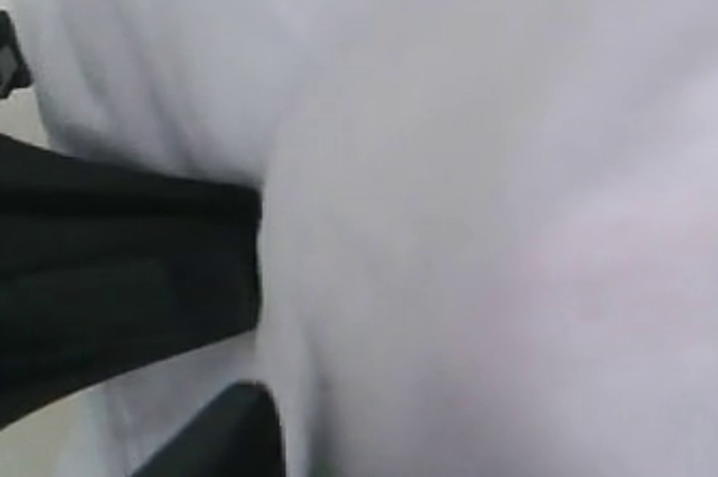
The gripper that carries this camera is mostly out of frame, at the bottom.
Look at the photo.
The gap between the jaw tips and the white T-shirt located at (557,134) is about forty-two millimetres.
